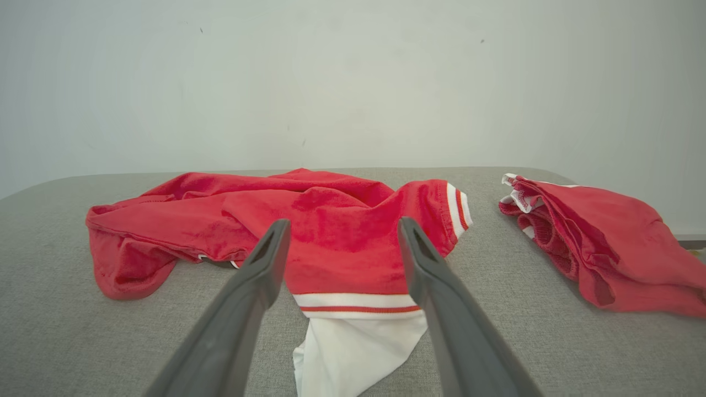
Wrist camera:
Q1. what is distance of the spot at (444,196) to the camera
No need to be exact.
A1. 21 cm

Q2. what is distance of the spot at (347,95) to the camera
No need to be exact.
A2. 59 cm

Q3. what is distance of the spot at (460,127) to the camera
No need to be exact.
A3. 61 cm

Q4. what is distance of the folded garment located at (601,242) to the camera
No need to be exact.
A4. 21 cm

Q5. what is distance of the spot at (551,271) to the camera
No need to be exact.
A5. 25 cm

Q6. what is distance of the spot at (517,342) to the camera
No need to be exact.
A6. 19 cm

